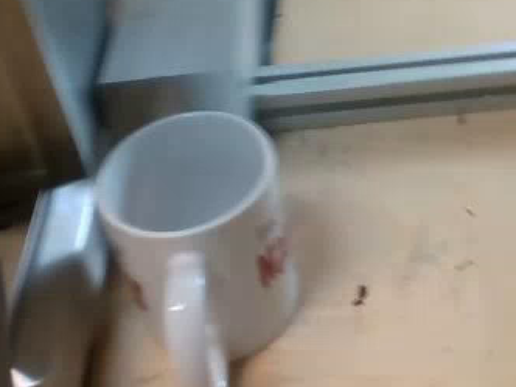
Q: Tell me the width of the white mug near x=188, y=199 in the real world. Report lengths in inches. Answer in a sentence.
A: From the image, the width of the white mug near x=188, y=199 is estimated at 3.0 inches.
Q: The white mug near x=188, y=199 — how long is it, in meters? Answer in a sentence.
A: Based on the photo, the length of the white mug near x=188, y=199 is estimated at 0.119 meters.
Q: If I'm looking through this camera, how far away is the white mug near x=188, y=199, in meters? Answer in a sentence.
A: The camera is separated from the white mug near x=188, y=199 by 0.476 meters.
